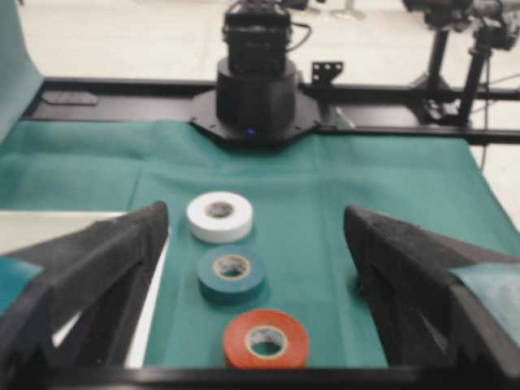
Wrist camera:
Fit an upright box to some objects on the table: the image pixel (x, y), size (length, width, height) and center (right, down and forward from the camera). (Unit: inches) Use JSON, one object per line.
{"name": "teal tape roll", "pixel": [229, 274], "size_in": [2.6, 2.6, 0.7], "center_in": [-1.2, 3.2, 21.1]}

